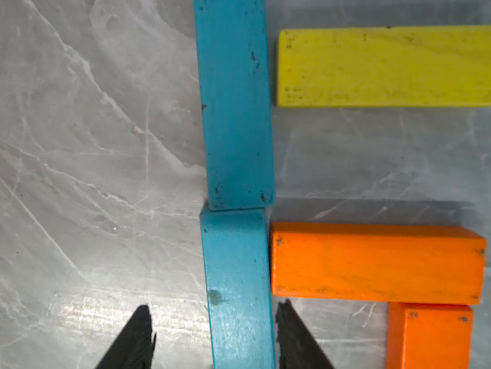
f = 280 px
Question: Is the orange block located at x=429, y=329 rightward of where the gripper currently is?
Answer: yep

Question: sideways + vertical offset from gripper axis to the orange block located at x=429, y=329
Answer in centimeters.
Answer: right: 9.6; down: 3.2

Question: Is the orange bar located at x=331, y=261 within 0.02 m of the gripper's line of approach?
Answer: nope

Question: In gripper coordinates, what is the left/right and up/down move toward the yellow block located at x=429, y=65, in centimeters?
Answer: right: 8.5; up: 6.9

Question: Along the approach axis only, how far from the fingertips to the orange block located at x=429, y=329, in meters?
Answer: 0.020

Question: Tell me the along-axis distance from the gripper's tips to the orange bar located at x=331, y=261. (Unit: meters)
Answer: 0.032

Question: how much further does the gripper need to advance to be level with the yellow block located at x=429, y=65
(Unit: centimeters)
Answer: 5.5

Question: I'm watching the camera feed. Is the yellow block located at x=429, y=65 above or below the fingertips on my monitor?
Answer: above

